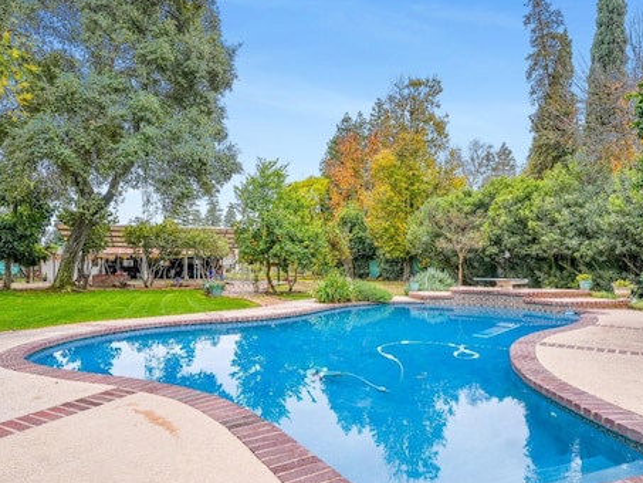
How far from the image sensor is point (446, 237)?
2278 centimetres

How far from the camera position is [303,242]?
62.7 ft

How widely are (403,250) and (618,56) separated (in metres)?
14.6

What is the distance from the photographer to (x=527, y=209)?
788 inches

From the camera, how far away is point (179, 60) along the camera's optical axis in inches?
731

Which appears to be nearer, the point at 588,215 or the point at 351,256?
the point at 588,215

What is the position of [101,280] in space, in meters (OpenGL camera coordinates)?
(-12.35, -2.21, -25.35)

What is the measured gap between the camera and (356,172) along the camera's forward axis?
3558 centimetres

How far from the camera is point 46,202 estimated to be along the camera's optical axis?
20.1 meters

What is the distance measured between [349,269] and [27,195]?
63.8ft

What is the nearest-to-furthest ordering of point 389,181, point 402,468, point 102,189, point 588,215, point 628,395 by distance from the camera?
point 402,468, point 628,395, point 588,215, point 102,189, point 389,181

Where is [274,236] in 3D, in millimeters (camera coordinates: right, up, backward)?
(-1951, 190, -18890)

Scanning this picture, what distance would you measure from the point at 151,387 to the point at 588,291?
652 inches

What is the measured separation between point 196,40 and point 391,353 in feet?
51.3

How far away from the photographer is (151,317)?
39.3 feet

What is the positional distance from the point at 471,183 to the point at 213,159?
29.1 meters

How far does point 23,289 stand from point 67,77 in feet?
33.9

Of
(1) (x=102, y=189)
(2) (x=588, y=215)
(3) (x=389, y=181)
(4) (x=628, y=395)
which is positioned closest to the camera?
(4) (x=628, y=395)

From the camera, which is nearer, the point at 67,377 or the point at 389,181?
the point at 67,377

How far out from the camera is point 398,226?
88.3 ft

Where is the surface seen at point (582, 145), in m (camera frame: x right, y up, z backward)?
(9.98, 3.65, -17.58)

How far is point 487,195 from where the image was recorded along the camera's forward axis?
22961 millimetres

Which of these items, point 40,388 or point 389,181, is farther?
point 389,181
